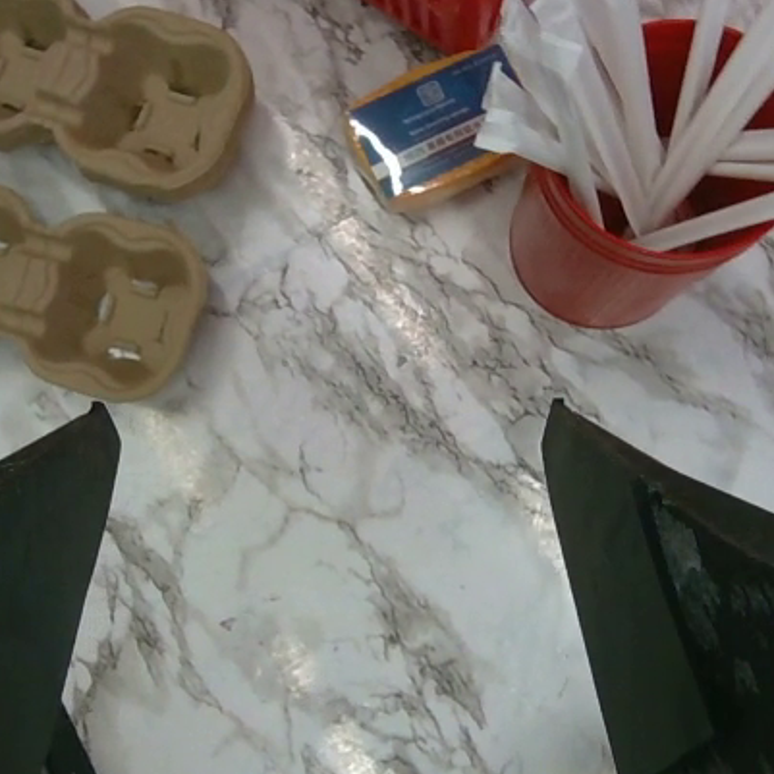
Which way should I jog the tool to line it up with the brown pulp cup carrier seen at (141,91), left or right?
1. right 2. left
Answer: 2.
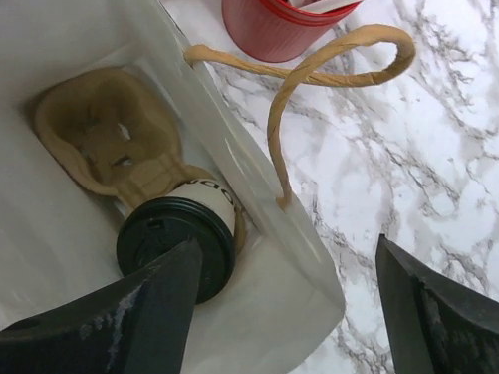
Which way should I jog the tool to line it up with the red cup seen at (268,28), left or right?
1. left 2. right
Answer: 1.
